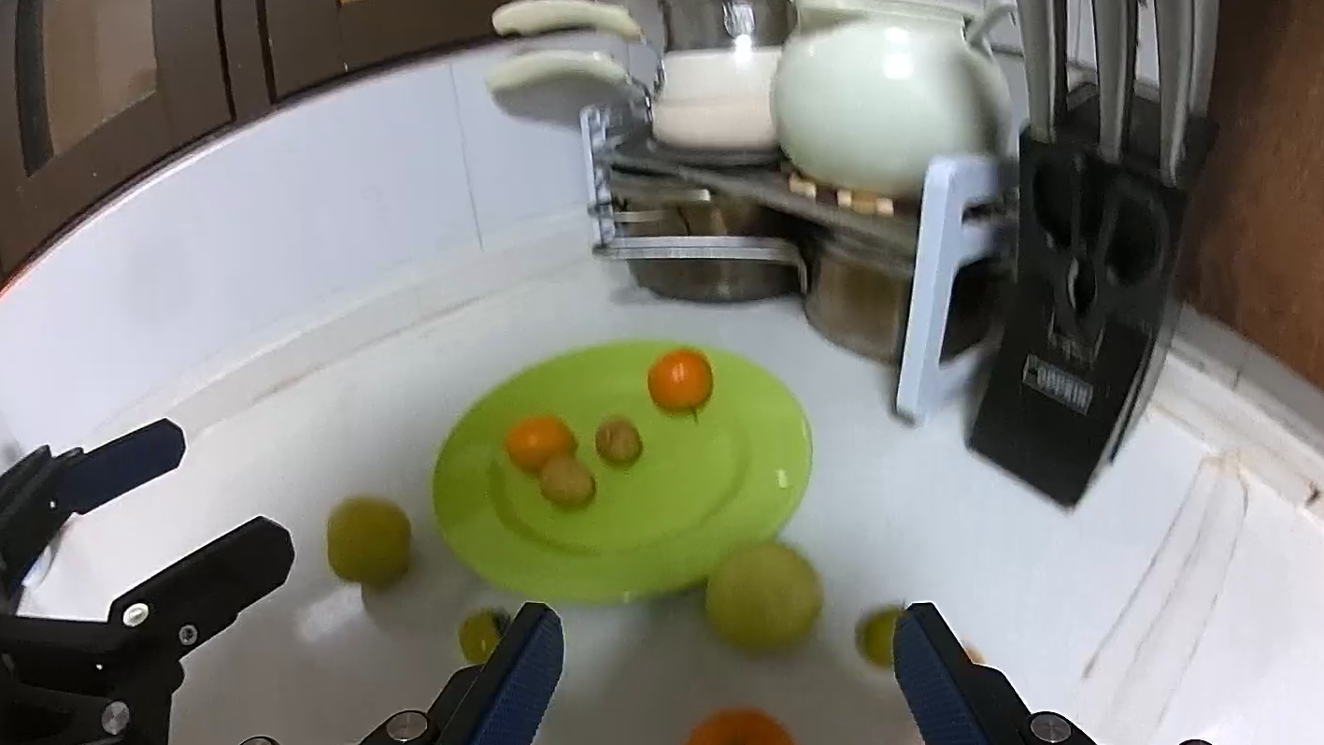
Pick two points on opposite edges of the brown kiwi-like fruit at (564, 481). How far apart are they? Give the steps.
Real span ≈ 3.0 cm
Edge pixels: (547, 464), (587, 503)
Span in the image = √((587 - 547)² + (503 - 464)²) = 56 px
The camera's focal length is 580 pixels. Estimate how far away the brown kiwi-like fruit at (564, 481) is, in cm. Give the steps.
Distance from the camera = focal length × real span / span in the image = 580 × 3.0 / 56 = 31.1 cm
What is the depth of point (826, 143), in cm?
29.4
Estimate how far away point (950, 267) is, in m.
0.28
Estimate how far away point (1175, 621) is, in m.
0.23
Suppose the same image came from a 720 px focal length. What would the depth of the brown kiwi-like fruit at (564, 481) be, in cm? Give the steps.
Distance from the camera = focal length × real span / span in the image = 720 × 3.0 / 56 = 38.6 cm
